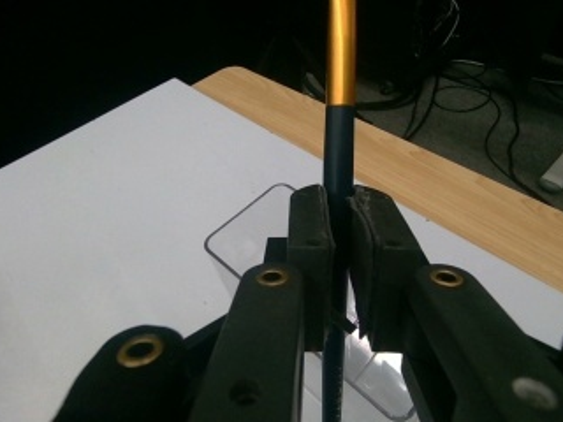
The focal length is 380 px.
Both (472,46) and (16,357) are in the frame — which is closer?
(16,357)

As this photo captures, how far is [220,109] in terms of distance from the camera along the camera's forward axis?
47.6 cm

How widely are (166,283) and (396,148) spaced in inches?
10.83

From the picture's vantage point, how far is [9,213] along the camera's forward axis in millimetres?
401

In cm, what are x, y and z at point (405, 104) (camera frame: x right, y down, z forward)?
(53.0, -45.5, 159.9)

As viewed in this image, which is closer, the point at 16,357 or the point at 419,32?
the point at 16,357

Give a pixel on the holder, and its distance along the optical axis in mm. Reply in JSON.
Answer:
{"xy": [243, 232], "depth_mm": 222}

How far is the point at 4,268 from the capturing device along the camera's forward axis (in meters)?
0.354

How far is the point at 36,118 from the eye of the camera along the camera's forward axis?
793 millimetres

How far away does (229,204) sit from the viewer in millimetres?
367

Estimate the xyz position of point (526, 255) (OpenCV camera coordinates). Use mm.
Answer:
(207, 38, 308)

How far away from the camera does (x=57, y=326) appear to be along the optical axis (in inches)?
12.07

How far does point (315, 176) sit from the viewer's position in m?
0.377

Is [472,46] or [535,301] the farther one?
[472,46]

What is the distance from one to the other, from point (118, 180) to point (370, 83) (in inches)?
60.89

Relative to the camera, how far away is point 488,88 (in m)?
1.601

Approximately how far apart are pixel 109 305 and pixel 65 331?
35 mm

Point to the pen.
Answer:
[338,132]

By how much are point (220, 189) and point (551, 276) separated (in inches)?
11.84
